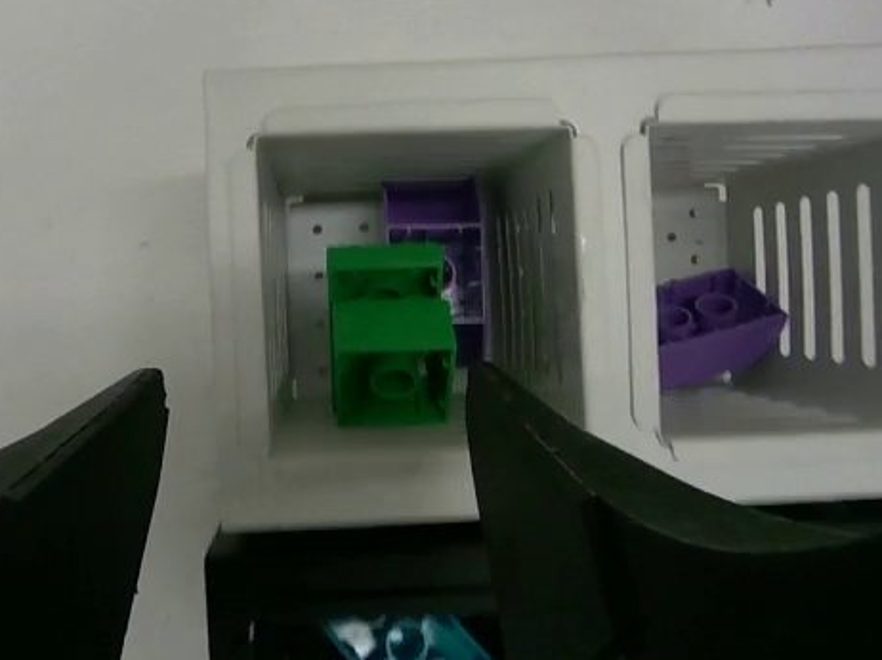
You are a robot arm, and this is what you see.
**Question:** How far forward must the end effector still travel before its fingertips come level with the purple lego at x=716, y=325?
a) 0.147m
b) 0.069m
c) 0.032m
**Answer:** b

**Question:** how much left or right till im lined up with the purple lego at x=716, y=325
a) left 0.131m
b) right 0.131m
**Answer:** b

